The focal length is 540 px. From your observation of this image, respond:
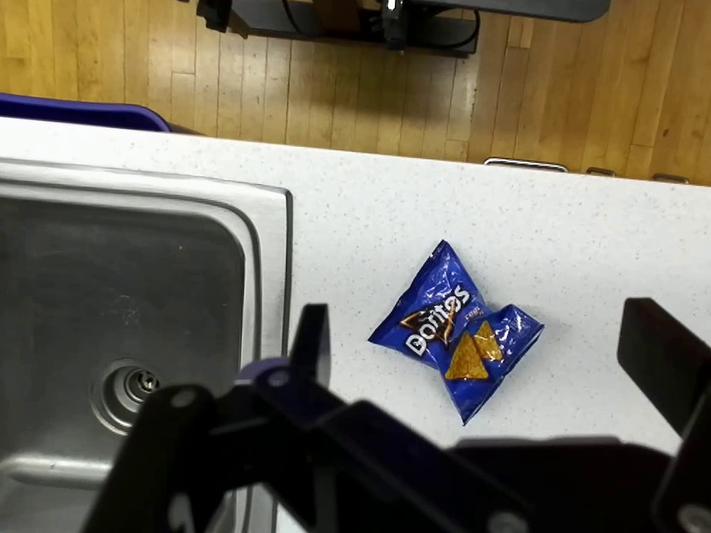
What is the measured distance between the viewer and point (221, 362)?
28.95 inches

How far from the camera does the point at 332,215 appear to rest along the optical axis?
55.2 cm

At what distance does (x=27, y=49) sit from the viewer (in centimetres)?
136.2

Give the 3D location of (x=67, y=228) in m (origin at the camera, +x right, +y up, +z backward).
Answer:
(-0.365, 0.049, -0.699)

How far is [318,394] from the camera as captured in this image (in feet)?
0.349

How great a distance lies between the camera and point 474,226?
0.548 metres

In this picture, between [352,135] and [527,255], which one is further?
[352,135]

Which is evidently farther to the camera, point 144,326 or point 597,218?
point 144,326

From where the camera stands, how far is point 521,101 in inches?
52.50

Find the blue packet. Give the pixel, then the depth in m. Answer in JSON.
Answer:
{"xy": [455, 326], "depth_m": 0.518}

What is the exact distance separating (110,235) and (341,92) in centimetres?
81.1

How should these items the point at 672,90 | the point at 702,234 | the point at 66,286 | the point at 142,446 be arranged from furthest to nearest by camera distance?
the point at 672,90 → the point at 66,286 → the point at 702,234 → the point at 142,446

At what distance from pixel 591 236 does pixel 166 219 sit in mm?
497

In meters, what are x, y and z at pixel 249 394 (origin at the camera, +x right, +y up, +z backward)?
(-0.023, -0.027, -0.116)

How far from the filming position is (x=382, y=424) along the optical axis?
92 mm

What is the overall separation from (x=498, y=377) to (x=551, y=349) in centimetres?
9.4

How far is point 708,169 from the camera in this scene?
1349 millimetres

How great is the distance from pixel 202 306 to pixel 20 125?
29.0cm
